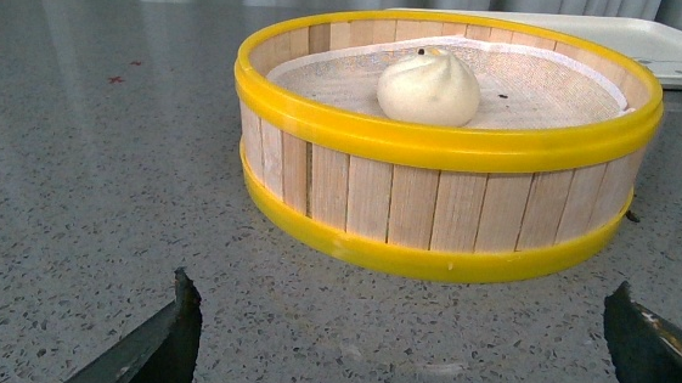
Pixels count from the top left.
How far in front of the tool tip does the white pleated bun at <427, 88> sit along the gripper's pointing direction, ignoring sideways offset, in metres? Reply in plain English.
Moving straight along its axis, the tool tip reaches the level of the white pleated bun at <427, 88> after 0.175 m.
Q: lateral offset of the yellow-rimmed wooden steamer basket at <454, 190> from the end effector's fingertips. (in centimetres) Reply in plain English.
To be in line with the yellow-rimmed wooden steamer basket at <454, 190>, the fingertips should slide 2.8 cm right.
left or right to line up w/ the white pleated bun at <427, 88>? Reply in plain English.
Relative to the gripper, the white pleated bun at <427, 88> is on the right.
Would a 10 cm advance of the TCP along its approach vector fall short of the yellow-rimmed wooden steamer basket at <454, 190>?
no
